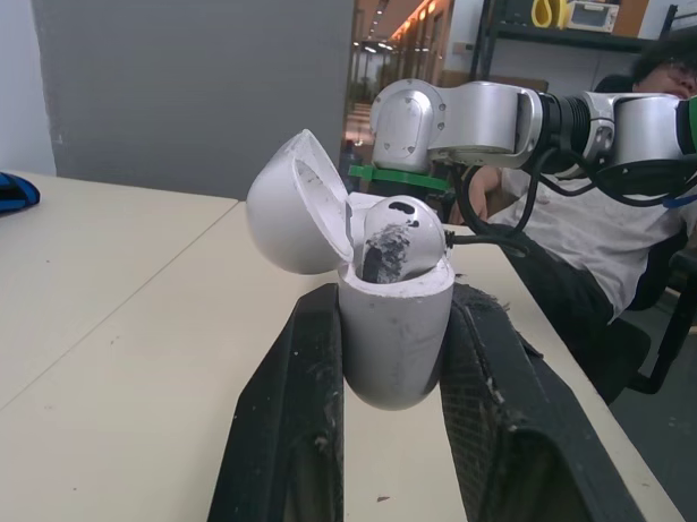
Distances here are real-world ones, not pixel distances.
Q1. Pixel (373, 178) is how far from pixel (133, 281)?
A1. 22.9 cm

Q2. Pixel (659, 179) closer than pixel (133, 281)?
A2. Yes

Q3. Does pixel (134, 347) fall at a range of less than 70 cm from the camera?
A3. Yes

Q4. For this image, is the camera closer to pixel (373, 178) or not, when compared with pixel (292, 345)?
A4. No

Q5. how far away is pixel (43, 162) from the camera in this shot
A5. 75.8 cm

Q6. What's the z-distance of pixel (428, 136) from the camera?
A6. 34.9 cm

Q7. How far would I have to move to get from pixel (134, 347) to pixel (659, 179) in a straight line?
A7. 39.5 cm

